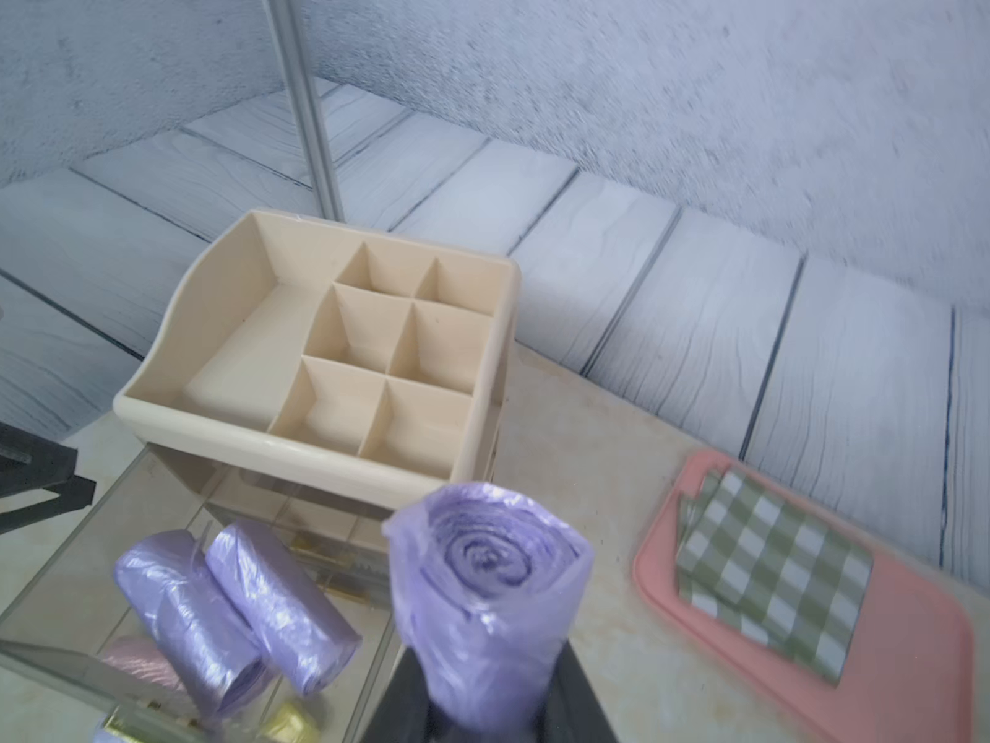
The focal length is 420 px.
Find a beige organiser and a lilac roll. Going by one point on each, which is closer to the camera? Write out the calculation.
Beige organiser: at (323, 369), depth ≈ 24.9 cm
Lilac roll: at (195, 625), depth ≈ 22.2 cm
Comparison: 22.2 < 24.9
Answer: lilac roll
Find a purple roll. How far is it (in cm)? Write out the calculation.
Pixel: (492, 566)
Edge pixels: (390, 572), (566, 638)
Span in the image = √((566 − 390)² + (638 − 572)²) = 188 px
Actual span ≈ 3.8 cm
Depth = focal length × actual span / span in the image = 420 × 3.8 / 188 = 8.5 cm
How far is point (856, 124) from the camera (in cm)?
34.3
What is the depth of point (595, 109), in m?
0.460
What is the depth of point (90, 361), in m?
0.520
